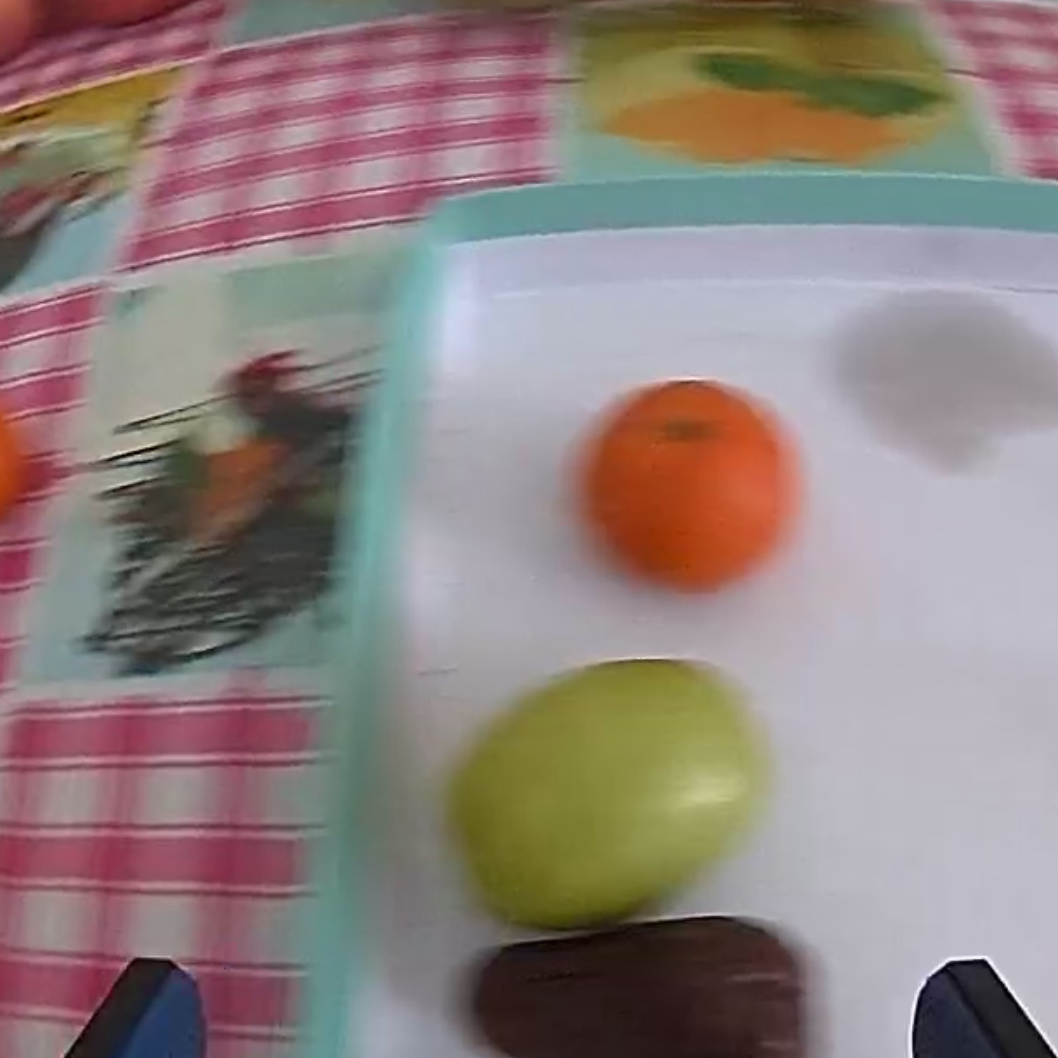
<question>What 3D move in camera directions (left/right, up/down, forward/back) takes the tray @ (1024, 677) to the position of the green fruit @ (620, 779)?</question>
<answer>left: 0.078 meters, down: 0.015 meters and back: 0.032 meters</answer>
<question>Would the green fruit @ (620, 779) turn out too wide for fingers spreading to 0.08 meters? Reply YES or NO.</question>
<answer>NO</answer>
